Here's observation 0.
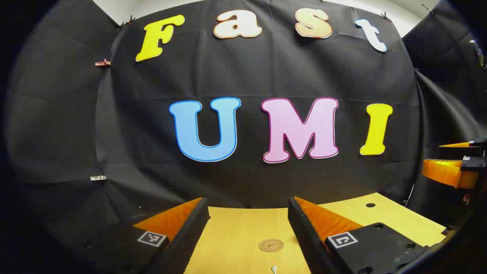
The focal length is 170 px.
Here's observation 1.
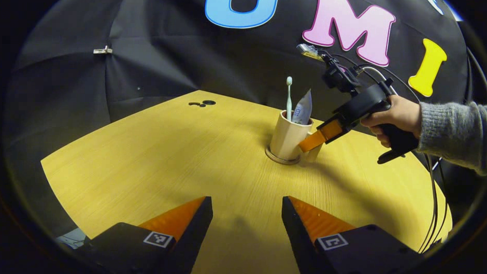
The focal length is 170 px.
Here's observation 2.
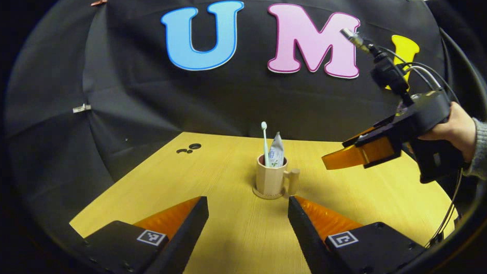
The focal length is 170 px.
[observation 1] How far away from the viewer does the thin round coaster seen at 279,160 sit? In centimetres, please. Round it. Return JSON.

{"answer_cm": 36}

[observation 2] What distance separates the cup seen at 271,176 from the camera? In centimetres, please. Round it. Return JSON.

{"answer_cm": 37}

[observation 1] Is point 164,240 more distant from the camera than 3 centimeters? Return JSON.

{"answer": true}

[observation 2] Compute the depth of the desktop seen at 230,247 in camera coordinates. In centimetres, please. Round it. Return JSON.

{"answer_cm": 26}

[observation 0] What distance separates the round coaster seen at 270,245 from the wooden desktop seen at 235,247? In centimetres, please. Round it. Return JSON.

{"answer_cm": 13}

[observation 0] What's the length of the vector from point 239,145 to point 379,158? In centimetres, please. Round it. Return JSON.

{"answer_cm": 78}

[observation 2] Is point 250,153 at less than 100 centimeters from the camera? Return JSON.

{"answer": true}

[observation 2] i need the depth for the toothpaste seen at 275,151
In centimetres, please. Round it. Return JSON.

{"answer_cm": 40}

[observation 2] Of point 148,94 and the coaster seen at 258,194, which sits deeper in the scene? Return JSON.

{"answer": "point 148,94"}

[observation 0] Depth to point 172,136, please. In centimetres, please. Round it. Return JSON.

{"answer_cm": 74}

